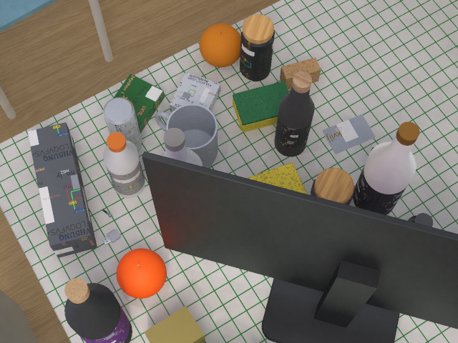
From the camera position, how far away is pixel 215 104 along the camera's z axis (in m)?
1.39

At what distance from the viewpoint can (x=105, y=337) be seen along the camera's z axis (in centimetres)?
107.5

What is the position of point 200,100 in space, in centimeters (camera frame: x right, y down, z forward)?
(-5.4, -13.4, 136.6)

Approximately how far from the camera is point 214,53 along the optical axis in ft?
4.48

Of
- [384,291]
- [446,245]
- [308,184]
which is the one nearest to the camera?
[446,245]

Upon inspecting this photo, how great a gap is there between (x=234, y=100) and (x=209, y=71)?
10.1 cm

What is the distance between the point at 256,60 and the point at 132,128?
265 millimetres

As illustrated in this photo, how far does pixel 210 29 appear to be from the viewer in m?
1.38

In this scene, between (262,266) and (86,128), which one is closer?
(262,266)

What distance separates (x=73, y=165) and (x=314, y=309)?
1.583 feet

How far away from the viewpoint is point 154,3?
8.523ft

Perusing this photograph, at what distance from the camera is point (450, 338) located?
122.1cm

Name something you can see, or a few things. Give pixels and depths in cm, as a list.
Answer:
- box (195,92): 137.3 cm
- card (348,133): 136.9 cm

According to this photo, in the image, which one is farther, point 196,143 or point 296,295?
point 196,143

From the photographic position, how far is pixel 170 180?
2.937 feet

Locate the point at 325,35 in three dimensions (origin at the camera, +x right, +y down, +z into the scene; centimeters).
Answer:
(19.4, -27.3, 145.6)

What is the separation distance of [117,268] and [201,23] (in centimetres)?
152.0

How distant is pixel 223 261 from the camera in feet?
3.79
